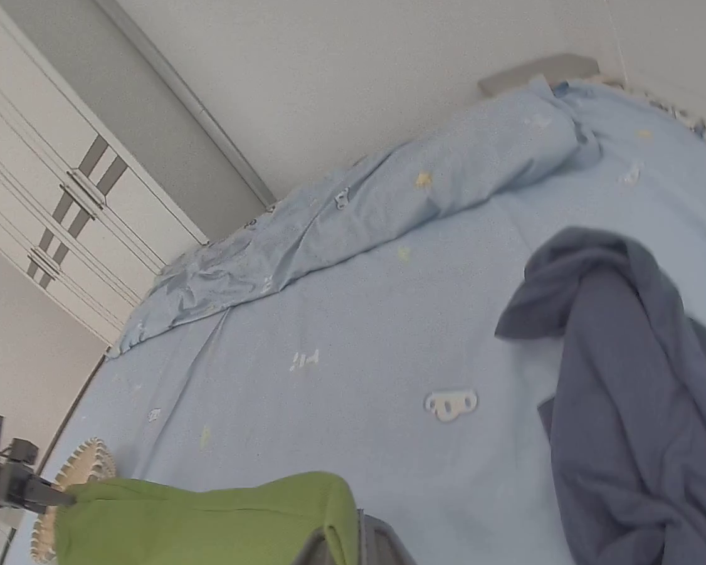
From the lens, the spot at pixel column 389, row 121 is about 56.5 in away.
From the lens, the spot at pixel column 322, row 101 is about 56.2 in away.
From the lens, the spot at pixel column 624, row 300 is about 8.9 in away.
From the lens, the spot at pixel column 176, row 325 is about 34.3 in away.
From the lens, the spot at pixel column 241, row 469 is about 13.6 in away.
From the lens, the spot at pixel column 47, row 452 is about 78.3 in away.
